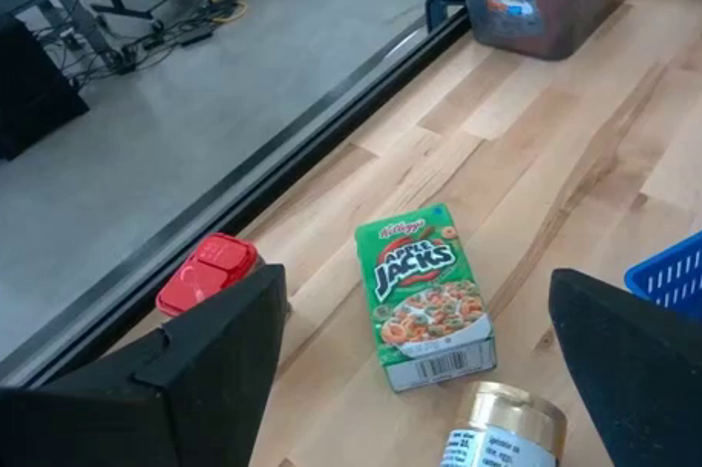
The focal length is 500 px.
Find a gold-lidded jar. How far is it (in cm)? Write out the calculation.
Location: (511, 424)
Opposite edges: (455, 426), (566, 426)
Span in pixels = 566 - 455 = 111 px
True span ≈ 6.0 cm
Distance = focal length × true span / span in pixels = 500 × 6.0 / 111 = 27.0 cm
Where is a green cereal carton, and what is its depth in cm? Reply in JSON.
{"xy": [433, 325], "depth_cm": 32.1}
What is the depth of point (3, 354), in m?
1.700
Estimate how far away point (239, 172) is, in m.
2.102
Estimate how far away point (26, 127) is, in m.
2.546
